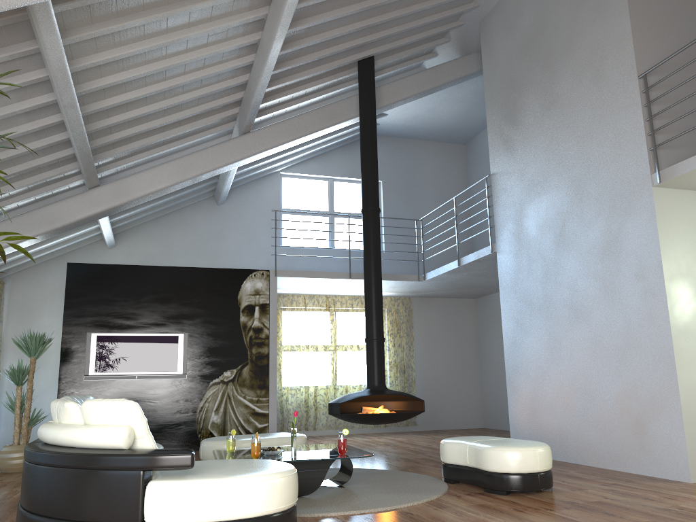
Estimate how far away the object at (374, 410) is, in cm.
721.1
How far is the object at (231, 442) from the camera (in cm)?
497.8
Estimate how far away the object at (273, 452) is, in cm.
481.2
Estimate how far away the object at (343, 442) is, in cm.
474.4
